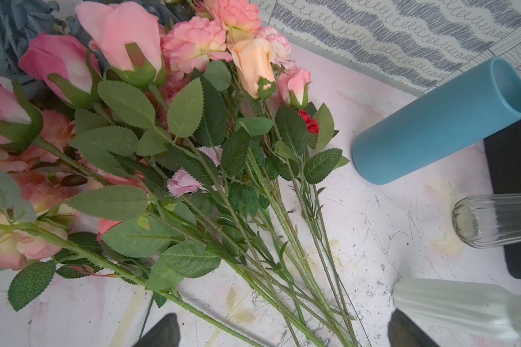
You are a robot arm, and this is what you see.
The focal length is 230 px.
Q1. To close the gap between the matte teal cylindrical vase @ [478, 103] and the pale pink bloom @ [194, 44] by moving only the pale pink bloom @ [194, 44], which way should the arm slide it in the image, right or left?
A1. right

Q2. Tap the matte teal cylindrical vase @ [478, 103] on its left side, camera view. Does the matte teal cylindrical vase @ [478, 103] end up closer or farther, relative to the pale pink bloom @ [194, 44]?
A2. farther

